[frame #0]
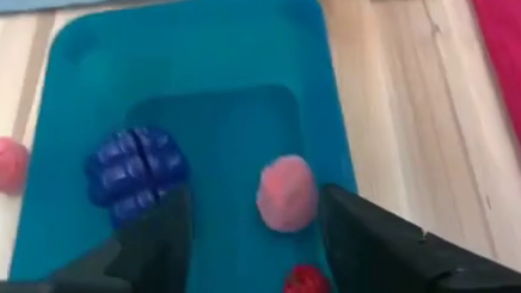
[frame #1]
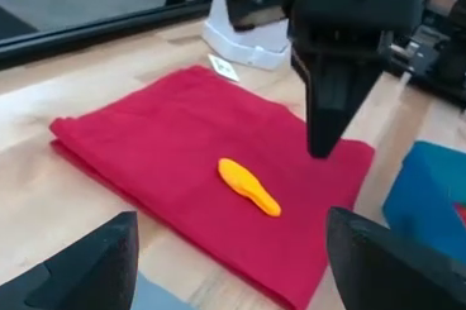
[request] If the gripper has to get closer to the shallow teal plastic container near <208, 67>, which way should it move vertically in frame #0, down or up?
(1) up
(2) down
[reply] 1
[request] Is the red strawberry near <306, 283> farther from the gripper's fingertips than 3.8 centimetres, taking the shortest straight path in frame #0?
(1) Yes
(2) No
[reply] 1
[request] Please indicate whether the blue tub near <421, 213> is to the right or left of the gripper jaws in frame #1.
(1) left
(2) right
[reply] 2
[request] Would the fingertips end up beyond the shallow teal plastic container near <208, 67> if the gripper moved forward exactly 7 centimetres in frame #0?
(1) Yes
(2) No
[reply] 2
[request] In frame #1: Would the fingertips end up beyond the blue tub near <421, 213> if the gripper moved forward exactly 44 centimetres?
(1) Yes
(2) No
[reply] 1
